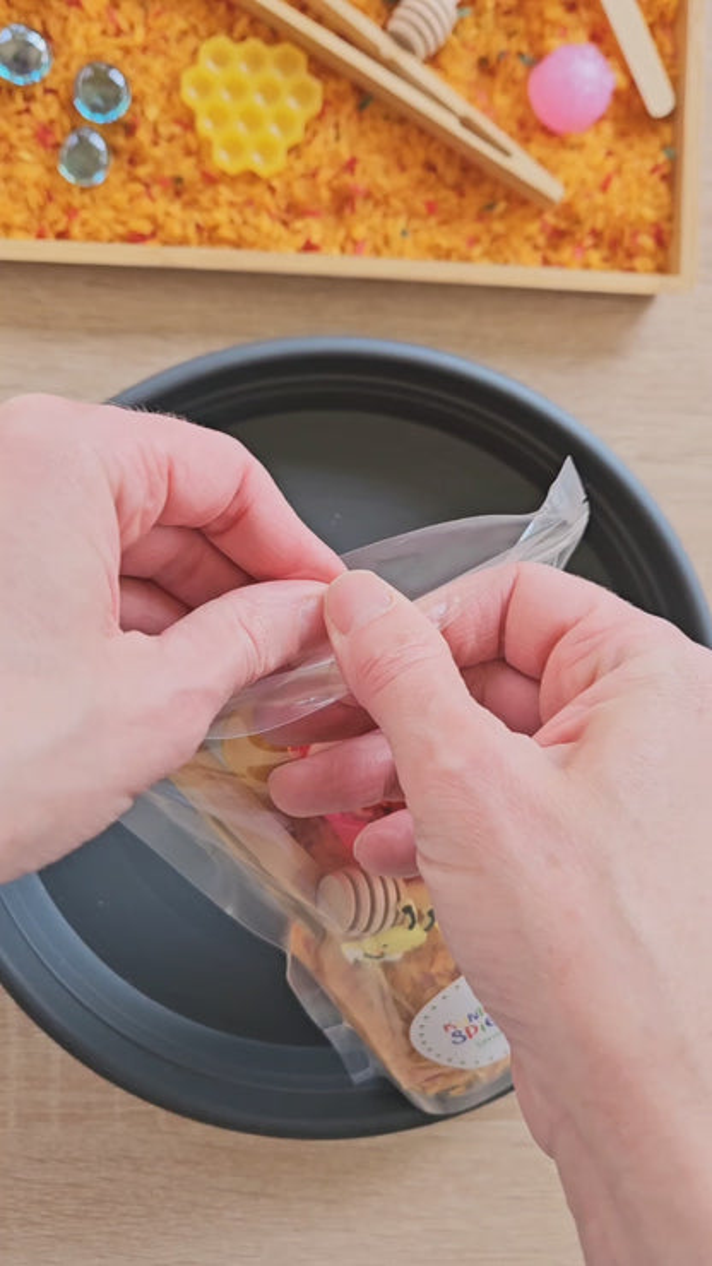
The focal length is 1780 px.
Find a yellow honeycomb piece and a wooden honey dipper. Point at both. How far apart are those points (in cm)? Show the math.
Yellow honeycomb piece: at (250, 101), depth ~ 55.3 cm
Wooden honey dipper: at (358, 902), depth ~ 50.8 cm
Gap in the image plane ~ 24.4 cm
Depth gap = 55.3 - 50.8 = 4.5 cm
Straight-line distance = sqrt(gap in the image plane**2 + depth gap**2) = sqrt(24.4**2 + 4.5**2) = 24.8 cm
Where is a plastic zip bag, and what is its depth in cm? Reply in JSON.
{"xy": [314, 866], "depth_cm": 51.6}
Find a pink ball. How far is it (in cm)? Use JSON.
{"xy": [570, 88], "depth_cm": 55.7}
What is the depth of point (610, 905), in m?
0.404
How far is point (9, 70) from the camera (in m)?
0.547
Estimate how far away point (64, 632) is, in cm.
41.4
